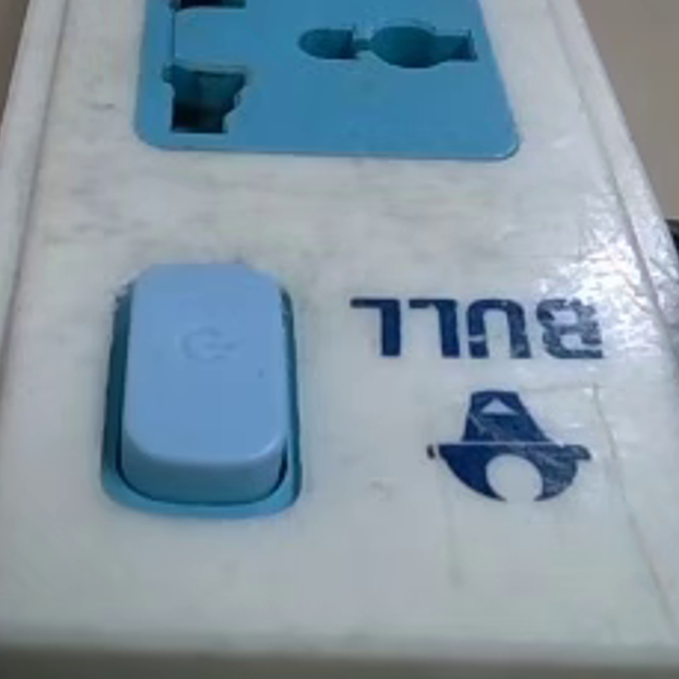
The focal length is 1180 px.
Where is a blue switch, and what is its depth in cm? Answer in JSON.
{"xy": [203, 419], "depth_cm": 7.3}
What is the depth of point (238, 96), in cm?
10.3
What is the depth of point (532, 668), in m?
0.066
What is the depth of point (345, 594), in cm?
6.9
